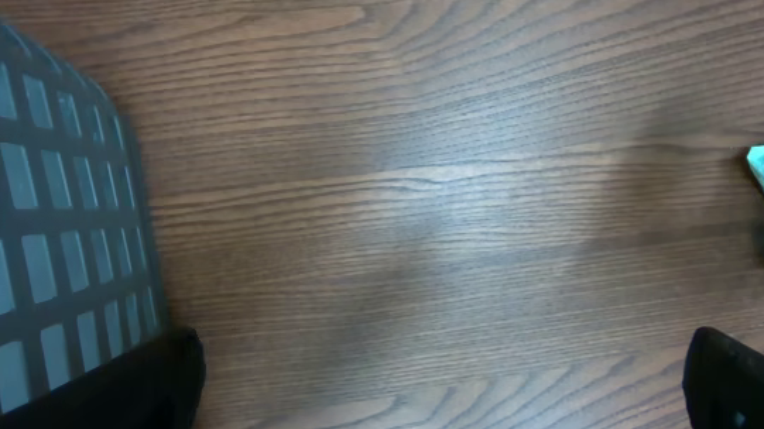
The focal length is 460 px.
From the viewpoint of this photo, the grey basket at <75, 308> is 8 inches away.
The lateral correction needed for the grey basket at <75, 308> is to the left.
